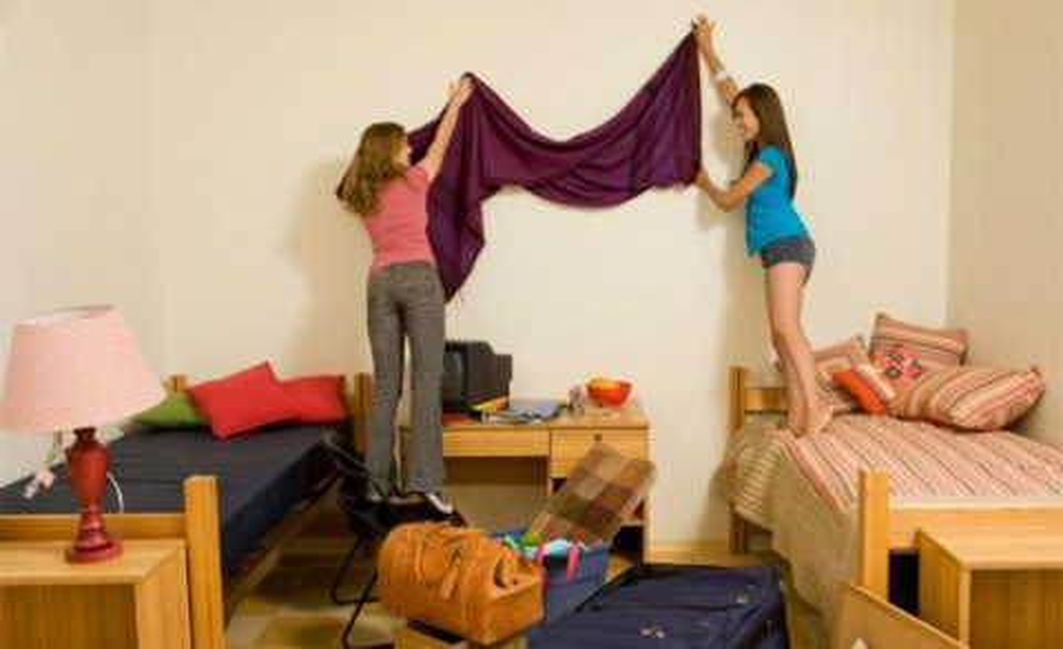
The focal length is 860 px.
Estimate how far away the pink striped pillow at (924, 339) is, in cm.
348.6
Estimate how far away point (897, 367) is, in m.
3.434
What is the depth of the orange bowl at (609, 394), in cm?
337.3
